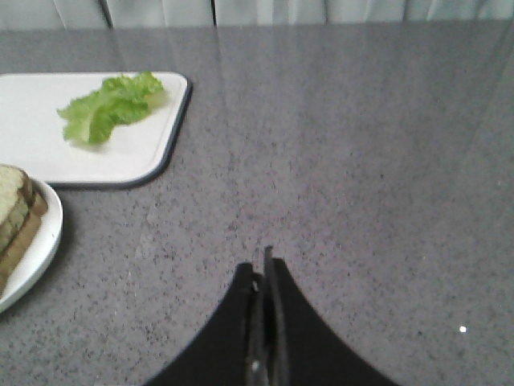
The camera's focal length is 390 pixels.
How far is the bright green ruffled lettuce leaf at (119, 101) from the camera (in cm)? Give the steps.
Actual span: about 13.6 cm
Edges: (63, 135), (157, 79)
Span in pixels = sqrt((157 - 63)^2 + (135 - 79)^2) = 109 px
Depth = focal length * actual span / span in pixels = 390 * 13.6 / 109 = 48.7 cm
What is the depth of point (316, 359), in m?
0.067
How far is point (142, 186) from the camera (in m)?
0.416
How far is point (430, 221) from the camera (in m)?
0.368
